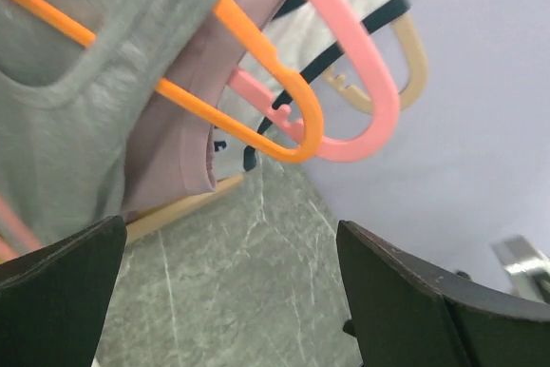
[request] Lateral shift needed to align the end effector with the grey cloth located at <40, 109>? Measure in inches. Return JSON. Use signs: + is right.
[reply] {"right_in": -5.9}
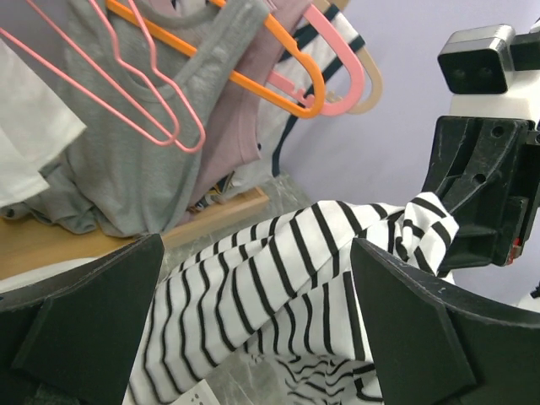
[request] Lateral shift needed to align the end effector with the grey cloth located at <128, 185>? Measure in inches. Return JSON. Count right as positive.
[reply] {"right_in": -8.1}
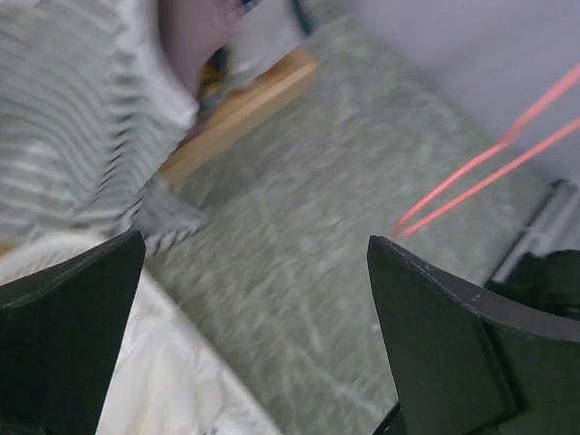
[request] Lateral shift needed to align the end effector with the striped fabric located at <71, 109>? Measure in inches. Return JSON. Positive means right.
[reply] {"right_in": -6.1}
